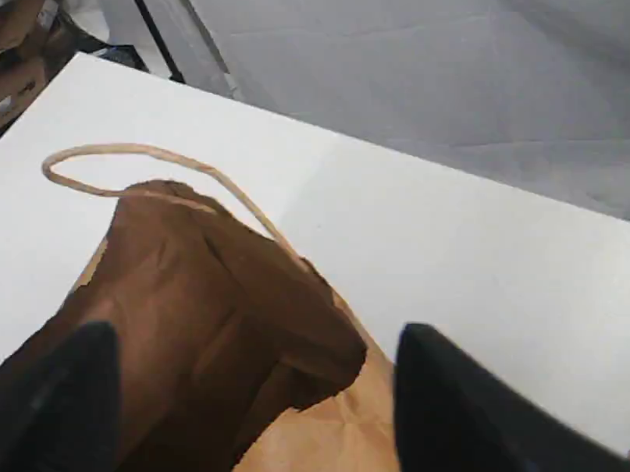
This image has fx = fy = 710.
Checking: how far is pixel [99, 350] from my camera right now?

About 10.4 centimeters.

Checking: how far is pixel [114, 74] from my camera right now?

About 89.1 centimeters.

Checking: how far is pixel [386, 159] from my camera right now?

About 63.0 centimeters.

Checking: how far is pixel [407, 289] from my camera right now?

About 55.4 centimeters.

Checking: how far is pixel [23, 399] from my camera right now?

About 8.7 centimeters.

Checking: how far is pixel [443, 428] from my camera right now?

About 9.8 centimeters.

